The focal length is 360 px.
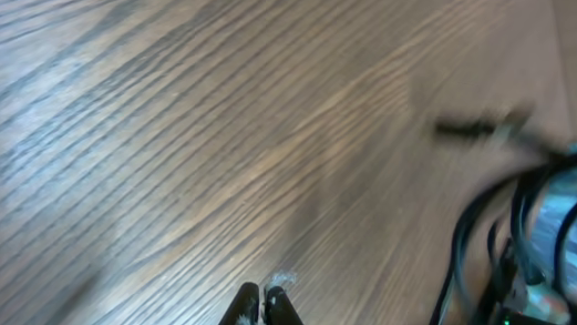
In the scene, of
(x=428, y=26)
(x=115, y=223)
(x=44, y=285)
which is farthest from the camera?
(x=428, y=26)

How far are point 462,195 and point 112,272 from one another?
415 millimetres

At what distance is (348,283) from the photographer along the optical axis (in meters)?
0.314

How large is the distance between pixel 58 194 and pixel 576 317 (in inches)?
20.69

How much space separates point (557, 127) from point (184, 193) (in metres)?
0.794

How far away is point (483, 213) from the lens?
1.651ft

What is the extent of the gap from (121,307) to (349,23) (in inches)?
10.84

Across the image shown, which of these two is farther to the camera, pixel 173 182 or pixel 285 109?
pixel 285 109

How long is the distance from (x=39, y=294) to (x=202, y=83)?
142 mm

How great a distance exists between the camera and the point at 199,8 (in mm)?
221

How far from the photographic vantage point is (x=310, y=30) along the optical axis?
0.934ft

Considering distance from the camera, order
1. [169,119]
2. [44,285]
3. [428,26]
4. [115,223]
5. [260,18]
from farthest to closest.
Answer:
1. [428,26]
2. [260,18]
3. [169,119]
4. [115,223]
5. [44,285]

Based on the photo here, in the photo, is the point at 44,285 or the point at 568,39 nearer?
the point at 44,285

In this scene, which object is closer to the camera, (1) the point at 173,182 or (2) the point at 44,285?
(2) the point at 44,285

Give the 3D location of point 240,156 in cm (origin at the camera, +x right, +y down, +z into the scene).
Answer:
(-3.2, -0.4, 23.9)

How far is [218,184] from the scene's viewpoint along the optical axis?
228 millimetres

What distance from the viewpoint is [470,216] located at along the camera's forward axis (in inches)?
18.77

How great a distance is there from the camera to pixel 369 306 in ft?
1.092

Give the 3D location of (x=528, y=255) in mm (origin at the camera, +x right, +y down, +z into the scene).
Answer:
(368, 143, 566)

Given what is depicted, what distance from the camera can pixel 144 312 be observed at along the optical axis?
0.195 m

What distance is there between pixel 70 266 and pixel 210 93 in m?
0.125

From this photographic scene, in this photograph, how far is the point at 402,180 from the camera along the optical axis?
0.370 metres

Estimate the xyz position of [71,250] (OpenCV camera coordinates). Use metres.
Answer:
(-0.108, 0.044, 0.171)
